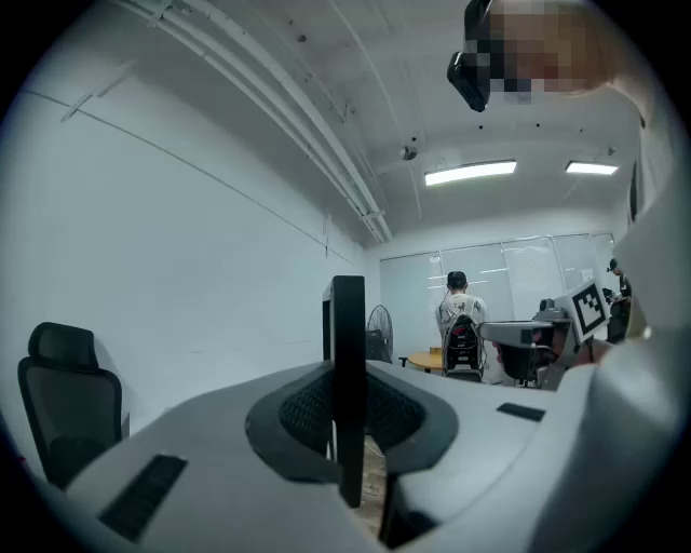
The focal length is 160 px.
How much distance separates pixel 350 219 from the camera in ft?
8.827

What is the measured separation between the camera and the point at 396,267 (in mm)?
2741

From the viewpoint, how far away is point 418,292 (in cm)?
249.6

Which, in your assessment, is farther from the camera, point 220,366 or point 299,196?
point 299,196

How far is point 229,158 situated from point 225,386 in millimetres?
1473

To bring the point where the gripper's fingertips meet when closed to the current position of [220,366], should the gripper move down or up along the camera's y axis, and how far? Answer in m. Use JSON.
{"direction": "down", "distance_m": 0.457}

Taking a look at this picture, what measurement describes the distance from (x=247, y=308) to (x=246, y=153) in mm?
1163

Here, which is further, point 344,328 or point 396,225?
point 396,225

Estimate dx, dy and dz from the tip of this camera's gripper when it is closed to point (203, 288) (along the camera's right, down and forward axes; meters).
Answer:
(-0.774, 0.011, 0.603)

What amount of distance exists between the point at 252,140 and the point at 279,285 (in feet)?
4.063

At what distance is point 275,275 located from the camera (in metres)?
1.203

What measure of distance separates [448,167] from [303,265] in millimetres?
1939

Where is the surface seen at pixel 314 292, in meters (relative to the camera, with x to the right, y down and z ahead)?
(-0.314, 0.153, 1.616)

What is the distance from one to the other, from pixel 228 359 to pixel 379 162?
9.509 feet

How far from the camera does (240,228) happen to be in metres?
0.946

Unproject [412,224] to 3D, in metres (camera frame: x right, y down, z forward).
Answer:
(1.212, -0.958, 2.753)

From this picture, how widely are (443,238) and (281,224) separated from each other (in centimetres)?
248.7

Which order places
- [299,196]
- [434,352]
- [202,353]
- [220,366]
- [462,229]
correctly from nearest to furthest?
[202,353] < [220,366] < [299,196] < [434,352] < [462,229]

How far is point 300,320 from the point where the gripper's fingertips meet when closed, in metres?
1.383

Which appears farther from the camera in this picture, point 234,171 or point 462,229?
point 462,229

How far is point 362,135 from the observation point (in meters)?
1.873

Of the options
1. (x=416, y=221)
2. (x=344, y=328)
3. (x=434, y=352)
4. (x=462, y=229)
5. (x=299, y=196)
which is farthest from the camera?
(x=416, y=221)

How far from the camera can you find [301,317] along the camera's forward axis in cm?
140.8

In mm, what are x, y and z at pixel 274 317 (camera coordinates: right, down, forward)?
(-532, 300, 1143)

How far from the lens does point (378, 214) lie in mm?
2062

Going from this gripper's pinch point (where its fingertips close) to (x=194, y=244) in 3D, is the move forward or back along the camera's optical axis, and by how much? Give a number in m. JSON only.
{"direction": "forward", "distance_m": 0.570}

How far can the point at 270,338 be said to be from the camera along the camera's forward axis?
107.7 cm
